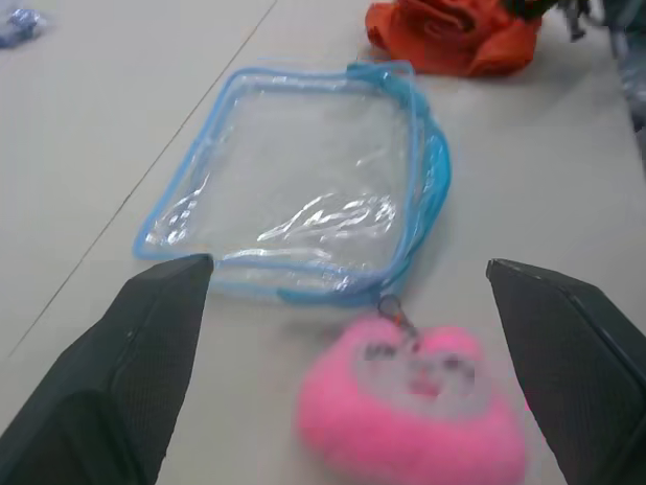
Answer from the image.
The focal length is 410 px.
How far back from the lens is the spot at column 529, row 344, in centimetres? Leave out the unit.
8.1
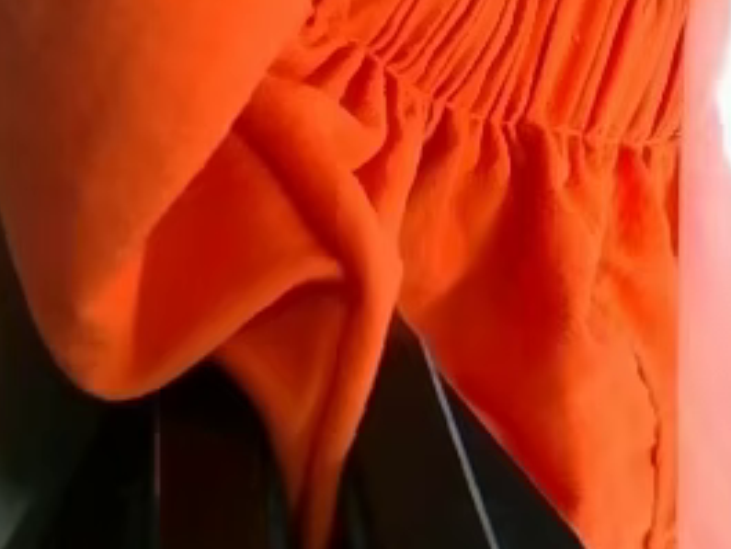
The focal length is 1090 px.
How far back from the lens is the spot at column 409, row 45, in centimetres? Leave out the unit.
10.6
